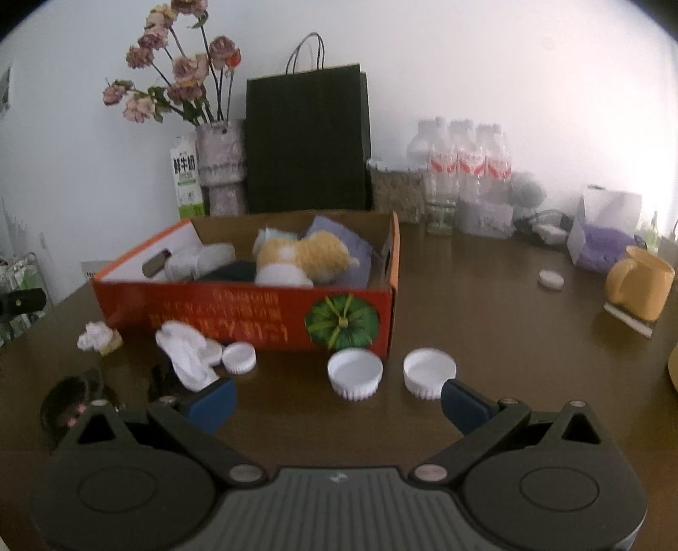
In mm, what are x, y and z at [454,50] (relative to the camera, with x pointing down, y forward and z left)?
(-552, 480, -250)

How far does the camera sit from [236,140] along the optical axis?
0.598 meters

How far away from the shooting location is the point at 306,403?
22.7 centimetres

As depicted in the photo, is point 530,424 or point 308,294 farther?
point 308,294

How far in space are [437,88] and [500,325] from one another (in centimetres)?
54.6

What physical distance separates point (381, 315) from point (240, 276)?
7.22 inches

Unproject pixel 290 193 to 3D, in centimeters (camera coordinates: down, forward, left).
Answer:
(-23.4, 62.2, 10.3)

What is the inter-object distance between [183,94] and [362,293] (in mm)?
583

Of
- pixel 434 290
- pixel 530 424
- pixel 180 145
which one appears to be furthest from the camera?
pixel 180 145

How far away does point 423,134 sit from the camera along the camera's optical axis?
599mm

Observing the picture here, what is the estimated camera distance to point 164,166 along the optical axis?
2.495 feet

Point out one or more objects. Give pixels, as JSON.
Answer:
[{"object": "yellow mug", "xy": [639, 281]}]

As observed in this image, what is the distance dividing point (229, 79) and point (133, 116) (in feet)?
0.832

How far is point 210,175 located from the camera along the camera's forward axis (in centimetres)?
62.5

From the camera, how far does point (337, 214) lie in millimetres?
426

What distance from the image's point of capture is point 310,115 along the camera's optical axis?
53.4 centimetres

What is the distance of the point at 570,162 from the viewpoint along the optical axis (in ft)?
1.757

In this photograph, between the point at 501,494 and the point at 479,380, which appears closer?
the point at 501,494
